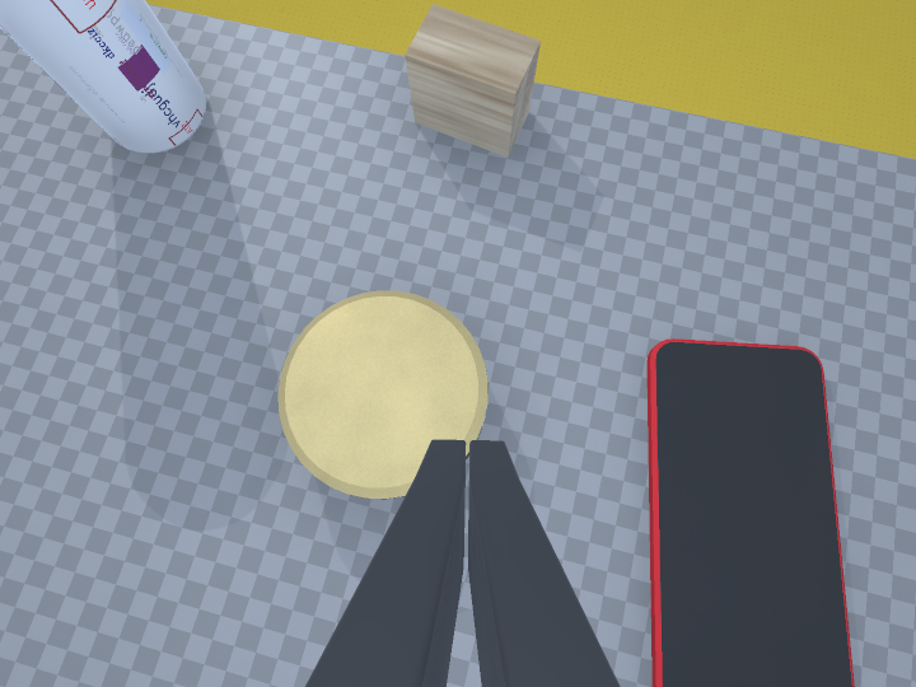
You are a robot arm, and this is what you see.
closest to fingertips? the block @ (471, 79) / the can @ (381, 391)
the can

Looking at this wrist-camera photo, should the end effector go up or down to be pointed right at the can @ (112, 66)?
up

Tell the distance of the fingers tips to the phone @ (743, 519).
15.4 cm

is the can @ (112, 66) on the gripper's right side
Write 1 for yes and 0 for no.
0

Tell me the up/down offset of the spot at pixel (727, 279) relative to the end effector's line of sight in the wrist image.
3.5 cm up

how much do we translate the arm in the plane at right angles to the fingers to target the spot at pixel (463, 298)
0.3 cm to the left, 2.7 cm up

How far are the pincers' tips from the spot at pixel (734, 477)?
15.2 cm

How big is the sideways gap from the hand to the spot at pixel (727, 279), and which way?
12.3 cm to the right

